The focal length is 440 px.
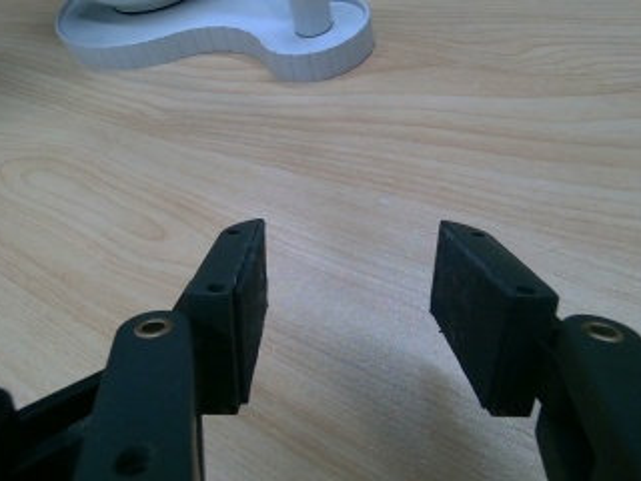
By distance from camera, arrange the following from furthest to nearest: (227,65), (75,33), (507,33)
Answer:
(75,33) → (227,65) → (507,33)

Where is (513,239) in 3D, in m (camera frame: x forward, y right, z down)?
(0.141, 0.063, 0.000)

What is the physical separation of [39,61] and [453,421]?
339 millimetres

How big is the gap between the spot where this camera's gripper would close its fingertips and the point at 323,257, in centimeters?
3.9

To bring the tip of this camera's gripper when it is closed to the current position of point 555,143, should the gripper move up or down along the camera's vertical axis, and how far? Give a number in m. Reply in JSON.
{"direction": "up", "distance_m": 0.043}

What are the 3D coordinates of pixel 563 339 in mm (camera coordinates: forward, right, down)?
(66, 37, 15)

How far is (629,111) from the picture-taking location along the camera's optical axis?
0.545ft

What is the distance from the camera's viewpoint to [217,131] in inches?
8.14

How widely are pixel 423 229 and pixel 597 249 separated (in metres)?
0.05

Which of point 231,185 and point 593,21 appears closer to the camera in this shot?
point 231,185

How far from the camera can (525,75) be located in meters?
0.19

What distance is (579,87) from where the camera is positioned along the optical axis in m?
0.18

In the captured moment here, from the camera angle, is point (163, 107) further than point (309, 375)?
Yes

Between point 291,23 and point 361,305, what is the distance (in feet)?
0.54

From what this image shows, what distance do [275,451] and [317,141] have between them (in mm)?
124

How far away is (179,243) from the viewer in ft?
0.55

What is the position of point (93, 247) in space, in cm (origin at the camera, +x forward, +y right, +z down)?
(17.5, -9.2, 0.3)

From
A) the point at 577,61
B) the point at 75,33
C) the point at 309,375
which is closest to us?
the point at 309,375

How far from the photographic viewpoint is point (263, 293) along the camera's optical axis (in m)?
0.10

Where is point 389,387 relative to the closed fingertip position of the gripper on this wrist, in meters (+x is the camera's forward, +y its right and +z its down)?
(0.007, 0.011, 0.034)

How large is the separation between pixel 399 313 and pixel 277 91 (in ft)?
0.45

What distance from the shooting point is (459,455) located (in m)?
0.11

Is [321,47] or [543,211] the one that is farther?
[321,47]

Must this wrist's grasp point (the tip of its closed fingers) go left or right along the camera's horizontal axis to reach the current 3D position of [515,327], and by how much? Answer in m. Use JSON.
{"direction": "right", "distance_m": 0.024}

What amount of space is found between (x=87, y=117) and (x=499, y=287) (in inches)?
9.51

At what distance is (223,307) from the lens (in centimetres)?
7.3

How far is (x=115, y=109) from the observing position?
0.779 feet
